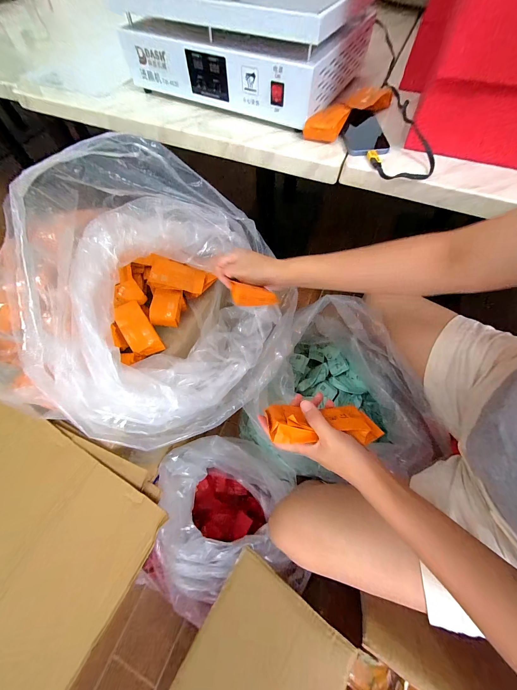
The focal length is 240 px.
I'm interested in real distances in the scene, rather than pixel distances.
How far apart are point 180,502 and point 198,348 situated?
391 millimetres

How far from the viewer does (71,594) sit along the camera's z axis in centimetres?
42.8

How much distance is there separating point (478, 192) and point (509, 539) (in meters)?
0.487

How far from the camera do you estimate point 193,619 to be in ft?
1.751

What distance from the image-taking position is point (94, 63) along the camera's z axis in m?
1.102

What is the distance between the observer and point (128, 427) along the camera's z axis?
38.8 centimetres

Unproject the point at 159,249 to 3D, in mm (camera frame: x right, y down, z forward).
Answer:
(-175, -170, 431)

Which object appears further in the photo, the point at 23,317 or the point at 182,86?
the point at 182,86

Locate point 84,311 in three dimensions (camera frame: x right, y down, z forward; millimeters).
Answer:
(-229, -45, 320)

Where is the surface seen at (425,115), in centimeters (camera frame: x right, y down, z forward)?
(26.8, -36.7, 38.9)

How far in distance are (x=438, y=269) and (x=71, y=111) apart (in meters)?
0.805

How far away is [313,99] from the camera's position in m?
0.435

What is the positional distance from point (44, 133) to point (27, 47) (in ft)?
1.213

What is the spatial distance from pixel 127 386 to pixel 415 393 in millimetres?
570

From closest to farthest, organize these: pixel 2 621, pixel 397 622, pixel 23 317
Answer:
1. pixel 23 317
2. pixel 2 621
3. pixel 397 622

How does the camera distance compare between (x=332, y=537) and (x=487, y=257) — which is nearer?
(x=487, y=257)

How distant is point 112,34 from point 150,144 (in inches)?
54.33

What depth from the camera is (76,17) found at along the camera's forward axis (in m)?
1.031

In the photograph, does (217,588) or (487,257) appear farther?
(217,588)

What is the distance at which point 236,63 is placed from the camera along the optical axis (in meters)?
0.427

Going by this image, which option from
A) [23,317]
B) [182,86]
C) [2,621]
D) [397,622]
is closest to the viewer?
[23,317]

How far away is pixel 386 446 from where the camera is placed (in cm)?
57.0

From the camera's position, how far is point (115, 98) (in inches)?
21.01
